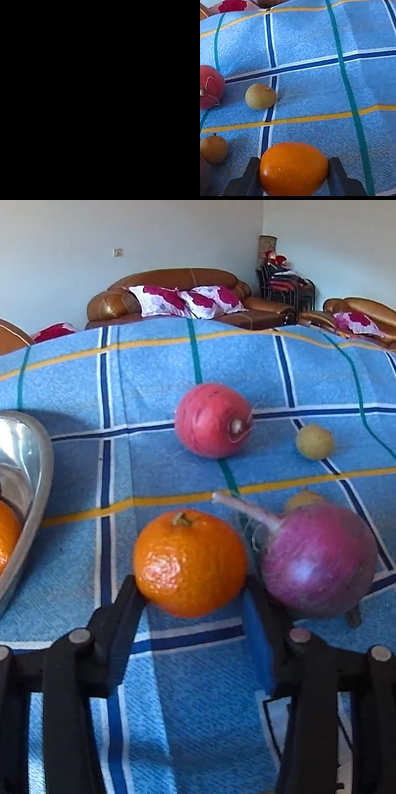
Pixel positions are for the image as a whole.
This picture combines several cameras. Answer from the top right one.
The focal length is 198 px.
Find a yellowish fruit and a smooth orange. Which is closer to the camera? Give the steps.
Yellowish fruit: pixel (260, 96), depth ≈ 18.3 cm
Smooth orange: pixel (293, 172), depth ≈ 9.9 cm
Comparison: 9.9 < 18.3
Closer to the camera: smooth orange
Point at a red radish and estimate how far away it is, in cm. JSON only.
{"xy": [203, 91], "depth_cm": 18.9}
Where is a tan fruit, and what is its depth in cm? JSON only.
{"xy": [213, 149], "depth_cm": 15.0}
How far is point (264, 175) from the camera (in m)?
0.101
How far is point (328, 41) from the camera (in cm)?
21.1
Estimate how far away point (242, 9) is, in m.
1.621
